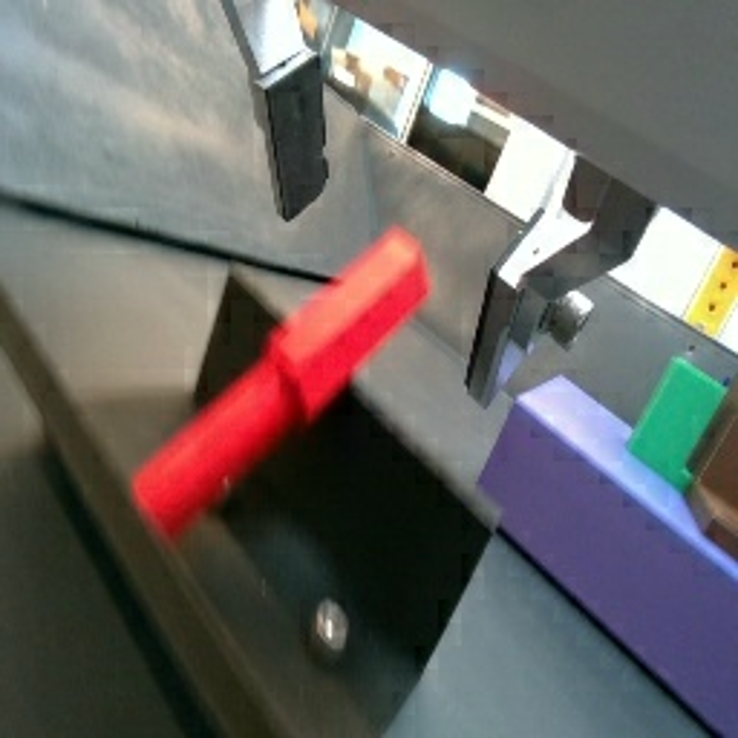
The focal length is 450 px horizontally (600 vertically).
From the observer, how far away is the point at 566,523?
228 mm

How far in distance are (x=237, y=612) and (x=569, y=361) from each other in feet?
1.577

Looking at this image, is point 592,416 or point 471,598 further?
point 592,416

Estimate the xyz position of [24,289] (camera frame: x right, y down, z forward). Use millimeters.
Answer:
(-144, -25, 190)

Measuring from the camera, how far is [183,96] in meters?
0.354

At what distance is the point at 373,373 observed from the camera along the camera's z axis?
0.346 m

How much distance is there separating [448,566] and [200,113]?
1.141ft

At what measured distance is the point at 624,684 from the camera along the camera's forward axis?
197 mm

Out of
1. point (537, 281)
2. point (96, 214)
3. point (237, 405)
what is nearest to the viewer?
point (537, 281)

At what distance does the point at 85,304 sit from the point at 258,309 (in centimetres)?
9.7

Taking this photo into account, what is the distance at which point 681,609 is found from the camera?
0.670 ft

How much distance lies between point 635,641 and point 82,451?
241 millimetres

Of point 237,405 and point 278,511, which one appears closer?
point 237,405

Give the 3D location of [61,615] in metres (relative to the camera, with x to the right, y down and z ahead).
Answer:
(-0.068, 0.042, 0.101)

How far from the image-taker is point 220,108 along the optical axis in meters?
0.390

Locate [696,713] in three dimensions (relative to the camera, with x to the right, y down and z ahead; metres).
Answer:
(0.153, 0.118, 0.204)

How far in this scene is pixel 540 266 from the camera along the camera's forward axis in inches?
3.73

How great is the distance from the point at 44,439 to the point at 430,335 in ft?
1.571

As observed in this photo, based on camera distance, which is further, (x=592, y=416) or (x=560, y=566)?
(x=592, y=416)

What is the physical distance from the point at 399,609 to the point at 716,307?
21.23 inches

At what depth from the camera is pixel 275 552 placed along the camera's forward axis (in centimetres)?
13.9

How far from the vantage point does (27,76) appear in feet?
0.832

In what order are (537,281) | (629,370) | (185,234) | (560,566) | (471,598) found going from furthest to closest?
(629,370), (185,234), (560,566), (471,598), (537,281)
